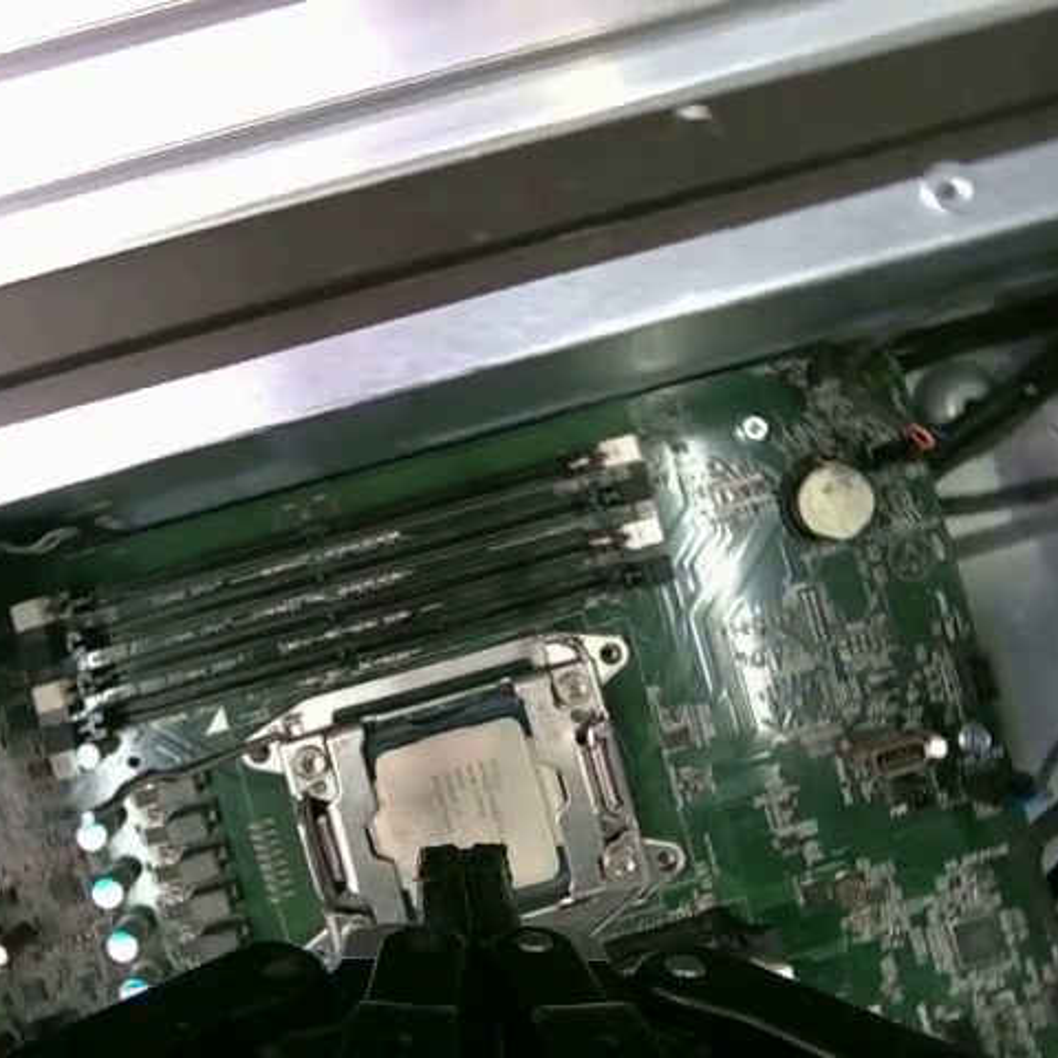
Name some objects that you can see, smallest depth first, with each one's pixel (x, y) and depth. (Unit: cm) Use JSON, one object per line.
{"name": "cylindrical capacitor", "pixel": [109, 891], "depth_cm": 21.8}
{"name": "cylindrical capacitor", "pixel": [95, 832], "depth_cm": 21.8}
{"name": "cylindrical capacitor", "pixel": [131, 933], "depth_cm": 21.9}
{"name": "silver CPU processor", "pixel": [514, 746], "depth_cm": 22.1}
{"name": "cylindrical capacitor", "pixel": [144, 975], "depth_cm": 22.5}

